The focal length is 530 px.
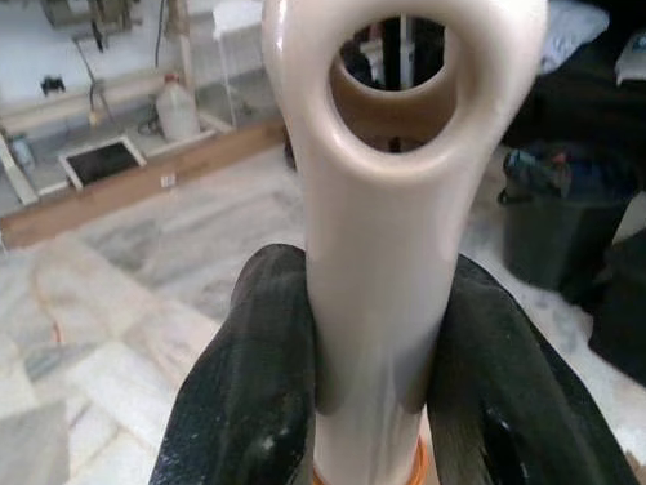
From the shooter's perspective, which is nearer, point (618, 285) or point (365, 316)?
point (365, 316)

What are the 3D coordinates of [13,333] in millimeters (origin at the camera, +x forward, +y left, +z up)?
(1200, 701, -206)

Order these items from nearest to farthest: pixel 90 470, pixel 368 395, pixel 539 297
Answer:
pixel 368 395 < pixel 90 470 < pixel 539 297

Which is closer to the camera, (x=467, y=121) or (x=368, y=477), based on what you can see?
(x=467, y=121)

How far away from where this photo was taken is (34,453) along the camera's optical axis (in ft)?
3.125

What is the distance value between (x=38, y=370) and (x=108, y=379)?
0.165 m

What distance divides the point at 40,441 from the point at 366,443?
3.534 feet

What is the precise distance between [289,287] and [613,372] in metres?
1.100

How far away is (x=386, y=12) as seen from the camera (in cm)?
5.5

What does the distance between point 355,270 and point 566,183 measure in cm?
111.1

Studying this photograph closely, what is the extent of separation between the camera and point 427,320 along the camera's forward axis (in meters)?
0.072

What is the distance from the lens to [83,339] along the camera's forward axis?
1.168 meters

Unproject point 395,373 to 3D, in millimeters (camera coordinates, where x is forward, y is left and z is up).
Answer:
(77, -11, -19)

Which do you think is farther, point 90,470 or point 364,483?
point 90,470

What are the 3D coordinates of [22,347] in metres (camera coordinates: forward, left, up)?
(1.160, 0.658, -0.231)

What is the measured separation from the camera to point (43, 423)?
999 mm

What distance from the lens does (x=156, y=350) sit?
44.35 inches

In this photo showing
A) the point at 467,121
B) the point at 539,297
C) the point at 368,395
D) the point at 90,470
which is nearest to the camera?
the point at 467,121

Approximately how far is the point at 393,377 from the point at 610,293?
1.015 m

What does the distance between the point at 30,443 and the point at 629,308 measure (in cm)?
111.0

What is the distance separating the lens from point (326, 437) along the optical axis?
3.71 inches

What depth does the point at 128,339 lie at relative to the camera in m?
1.157

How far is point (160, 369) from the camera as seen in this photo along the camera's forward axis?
1083 millimetres
